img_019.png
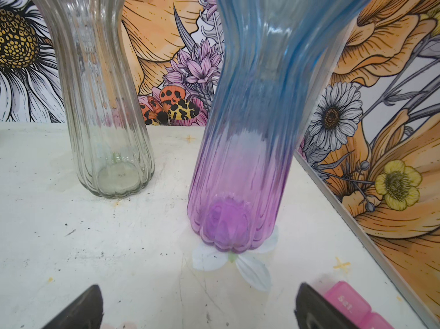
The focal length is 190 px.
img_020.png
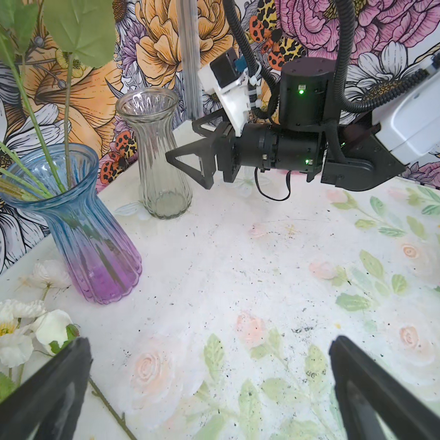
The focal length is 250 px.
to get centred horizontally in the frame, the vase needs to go right.
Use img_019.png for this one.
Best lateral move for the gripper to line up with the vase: left.
